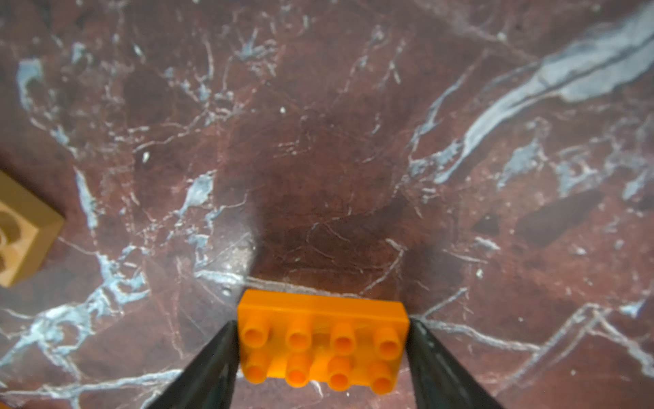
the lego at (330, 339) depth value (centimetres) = 7.9
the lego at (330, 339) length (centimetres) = 5.8
